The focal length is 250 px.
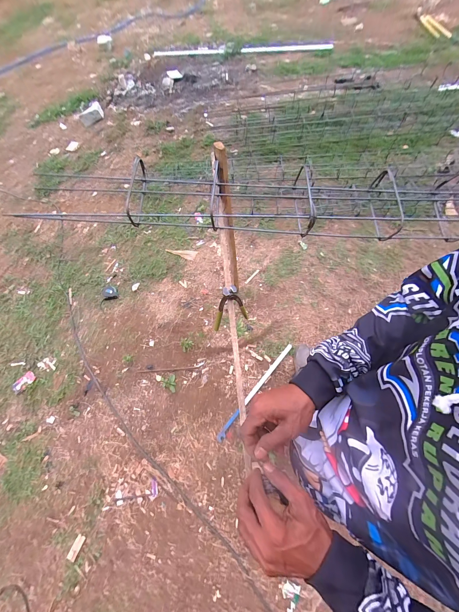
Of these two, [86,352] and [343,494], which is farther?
[86,352]

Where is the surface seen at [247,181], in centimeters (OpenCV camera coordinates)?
(13.6, -94.0, 187.6)

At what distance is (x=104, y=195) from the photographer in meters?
1.973

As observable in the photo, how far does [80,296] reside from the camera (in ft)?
5.328

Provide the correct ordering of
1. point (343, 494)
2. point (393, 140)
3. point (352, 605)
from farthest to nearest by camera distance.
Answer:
point (393, 140), point (343, 494), point (352, 605)

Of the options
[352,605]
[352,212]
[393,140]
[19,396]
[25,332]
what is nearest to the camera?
[352,605]

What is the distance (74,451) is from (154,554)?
58.9 centimetres

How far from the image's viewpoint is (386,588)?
0.849 ft

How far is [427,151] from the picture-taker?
6.240 ft

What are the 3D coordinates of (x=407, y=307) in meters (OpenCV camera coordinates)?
(0.258, 0.003, 0.359)

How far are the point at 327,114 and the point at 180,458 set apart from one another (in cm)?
268.6

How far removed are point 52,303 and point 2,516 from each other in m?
1.096

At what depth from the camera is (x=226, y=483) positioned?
44.58 inches

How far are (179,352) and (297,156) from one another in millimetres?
1837

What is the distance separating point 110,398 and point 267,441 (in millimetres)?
1226

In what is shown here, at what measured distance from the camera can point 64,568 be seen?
1033 millimetres

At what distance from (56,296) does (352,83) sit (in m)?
2.841

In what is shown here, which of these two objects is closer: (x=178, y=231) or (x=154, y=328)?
(x=154, y=328)

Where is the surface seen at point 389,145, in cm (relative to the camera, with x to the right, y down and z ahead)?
(130.9, -131.2, 202.9)

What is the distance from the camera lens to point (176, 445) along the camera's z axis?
1.214m

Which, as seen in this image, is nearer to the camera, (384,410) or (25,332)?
(384,410)

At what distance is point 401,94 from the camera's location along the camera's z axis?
2.015 metres

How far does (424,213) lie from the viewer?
1745 mm
